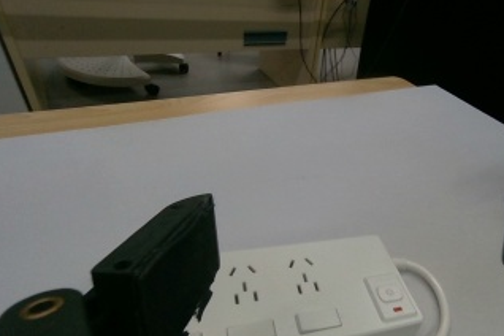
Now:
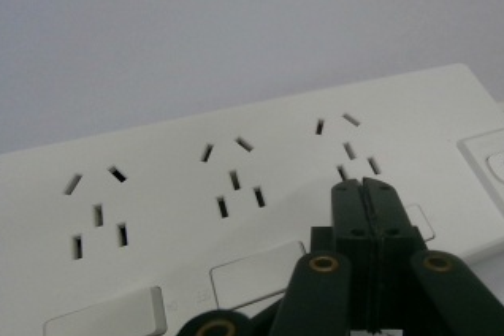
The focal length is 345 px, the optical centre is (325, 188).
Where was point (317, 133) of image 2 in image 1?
[289, 267]
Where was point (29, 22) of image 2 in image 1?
[142, 191]
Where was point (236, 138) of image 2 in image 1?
[248, 266]
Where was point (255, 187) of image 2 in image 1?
[254, 291]
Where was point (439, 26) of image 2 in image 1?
[375, 208]
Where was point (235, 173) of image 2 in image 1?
[245, 283]
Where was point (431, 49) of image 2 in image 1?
[368, 223]
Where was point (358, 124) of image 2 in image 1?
[312, 264]
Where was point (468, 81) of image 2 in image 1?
[377, 245]
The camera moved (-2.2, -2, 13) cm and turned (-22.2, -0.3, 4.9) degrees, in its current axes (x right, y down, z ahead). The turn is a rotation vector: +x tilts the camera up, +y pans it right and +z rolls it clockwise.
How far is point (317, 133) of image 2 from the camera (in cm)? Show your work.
In image 1: (289, 267)
Lens distortion: small
Without the rotation = (289, 267) rotated by (22.2, 0.3, -4.9) degrees = (292, 134)
Disparity in x = 292 − 317 = -25 px
Pixels from centre = 292 − 325 = -33 px
Depth = (focal length × move right − pixels from centre × move ahead) ÷ disparity = (345 × (-2.2) − (-33) × 13) ÷ (-25) = (-759 − (-429)) ÷ (-25) = -330 ÷ (-25) = 13.2 cm
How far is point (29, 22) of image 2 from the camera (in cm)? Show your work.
In image 1: (142, 191)
Lens distortion: small
Without the rotation = (142, 191) rotated by (22.2, 0.3, -4.9) degrees = (127, 68)
Disparity in x = 127 − 29 = 98 px
Pixels from centre = 127 − 325 = -198 px
Depth = (focal length × move right − pixels from centre × move ahead) ÷ disparity = (345 × (-2.2) − (-198) × 13) ÷ 98 = (-759 − (-2574)) ÷ 98 = 1815 ÷ 98 = 18.5 cm
